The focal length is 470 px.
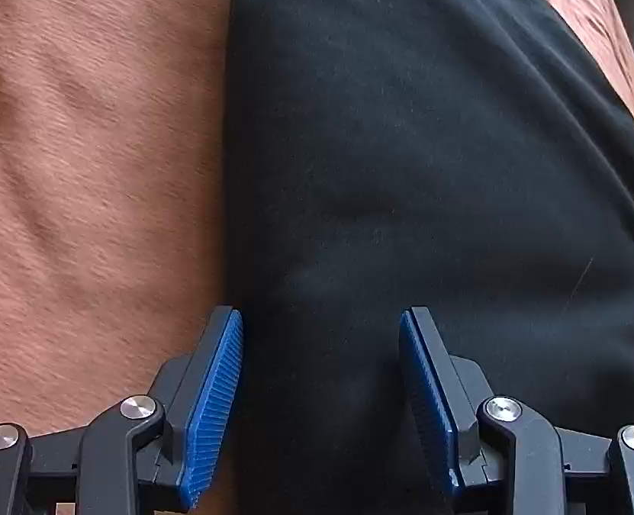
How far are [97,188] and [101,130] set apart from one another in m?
0.018

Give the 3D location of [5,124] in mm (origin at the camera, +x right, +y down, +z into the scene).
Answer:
(-89, -35, 108)

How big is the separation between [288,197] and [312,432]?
6.2cm

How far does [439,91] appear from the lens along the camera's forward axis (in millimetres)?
154

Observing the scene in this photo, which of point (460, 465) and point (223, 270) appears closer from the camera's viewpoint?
point (460, 465)

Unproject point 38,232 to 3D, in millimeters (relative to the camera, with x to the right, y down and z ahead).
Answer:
(-76, -5, 113)

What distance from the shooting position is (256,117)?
13.0cm

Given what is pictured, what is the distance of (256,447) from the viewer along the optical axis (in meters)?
0.118

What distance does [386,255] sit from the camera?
132mm

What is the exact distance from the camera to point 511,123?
172 mm

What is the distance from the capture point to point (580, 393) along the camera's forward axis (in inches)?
6.28

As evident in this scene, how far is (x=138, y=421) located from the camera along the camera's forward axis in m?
0.077

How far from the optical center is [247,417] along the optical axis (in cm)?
12.1

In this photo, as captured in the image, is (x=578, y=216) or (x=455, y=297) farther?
(x=578, y=216)

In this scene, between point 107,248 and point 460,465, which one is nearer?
point 460,465

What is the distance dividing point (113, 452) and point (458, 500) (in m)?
0.058

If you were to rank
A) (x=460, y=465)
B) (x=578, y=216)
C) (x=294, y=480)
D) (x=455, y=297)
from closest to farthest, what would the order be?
(x=460, y=465) < (x=294, y=480) < (x=455, y=297) < (x=578, y=216)

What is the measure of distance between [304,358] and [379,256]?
0.116ft

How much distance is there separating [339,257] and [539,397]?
0.302 feet

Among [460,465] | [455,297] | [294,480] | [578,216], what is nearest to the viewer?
[460,465]

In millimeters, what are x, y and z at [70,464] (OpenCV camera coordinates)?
(-42, 37, 68)

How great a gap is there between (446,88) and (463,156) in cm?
2.6

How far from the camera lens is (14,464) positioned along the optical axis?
2.42 inches
